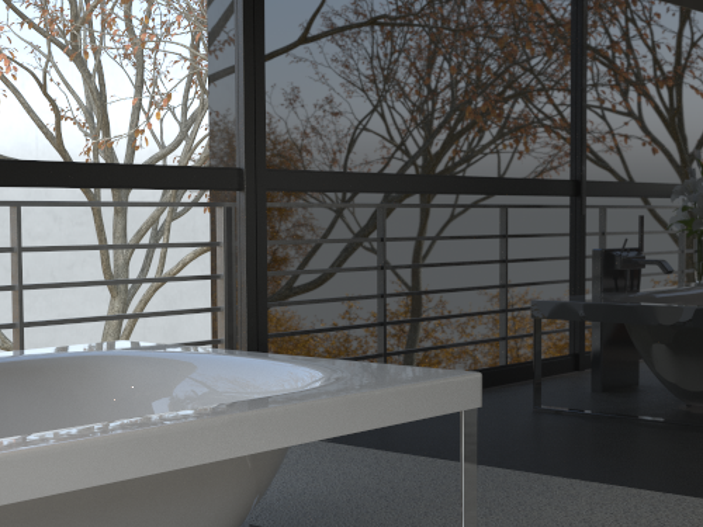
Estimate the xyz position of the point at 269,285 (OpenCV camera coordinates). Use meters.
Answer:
(-0.33, 0.09, 5.04)

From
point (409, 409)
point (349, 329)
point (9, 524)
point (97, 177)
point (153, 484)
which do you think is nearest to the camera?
point (9, 524)

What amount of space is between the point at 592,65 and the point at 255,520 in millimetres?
1809

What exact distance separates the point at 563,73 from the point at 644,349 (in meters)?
0.94

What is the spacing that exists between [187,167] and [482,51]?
1.24 meters

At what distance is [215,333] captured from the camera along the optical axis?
9.09 metres

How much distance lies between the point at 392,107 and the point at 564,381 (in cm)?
120

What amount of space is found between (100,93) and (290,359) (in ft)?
54.1

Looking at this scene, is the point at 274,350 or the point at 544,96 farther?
the point at 274,350

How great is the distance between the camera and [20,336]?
7.41 m

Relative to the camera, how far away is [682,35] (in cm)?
388

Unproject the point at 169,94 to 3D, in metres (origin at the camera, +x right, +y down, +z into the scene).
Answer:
(-2.32, -2.15, 15.89)

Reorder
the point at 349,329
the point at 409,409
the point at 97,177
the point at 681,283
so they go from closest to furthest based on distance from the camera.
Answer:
the point at 409,409
the point at 681,283
the point at 97,177
the point at 349,329

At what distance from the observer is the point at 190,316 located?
22.4 ft

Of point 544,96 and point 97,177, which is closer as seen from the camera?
point 544,96

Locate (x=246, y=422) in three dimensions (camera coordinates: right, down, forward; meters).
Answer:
(-0.20, 0.30, 2.37)

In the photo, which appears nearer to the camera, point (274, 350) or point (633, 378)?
point (633, 378)

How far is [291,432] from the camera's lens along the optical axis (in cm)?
246

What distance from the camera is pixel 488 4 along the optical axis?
4324 millimetres

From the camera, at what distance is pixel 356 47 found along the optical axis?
471 cm

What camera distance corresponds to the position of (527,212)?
4248 mm

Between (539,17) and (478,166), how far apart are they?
54 centimetres

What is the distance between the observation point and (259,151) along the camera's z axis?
505cm
